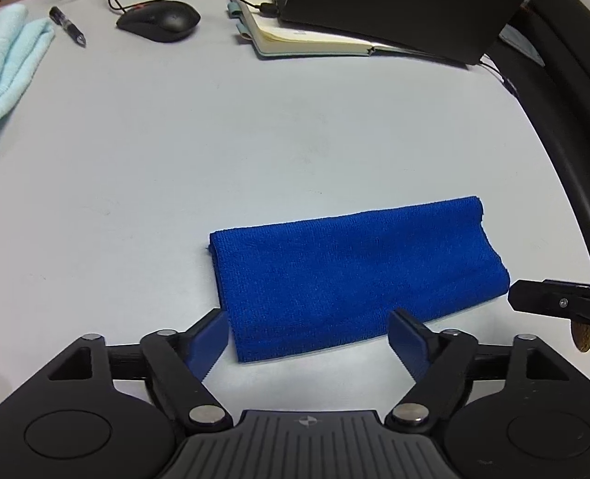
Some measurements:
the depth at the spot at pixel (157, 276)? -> 23.1cm
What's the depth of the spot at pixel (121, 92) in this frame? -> 28.4cm
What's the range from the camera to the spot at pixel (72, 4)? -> 32.7cm
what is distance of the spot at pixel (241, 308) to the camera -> 20.8cm
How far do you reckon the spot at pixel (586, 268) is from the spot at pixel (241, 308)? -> 43.5cm
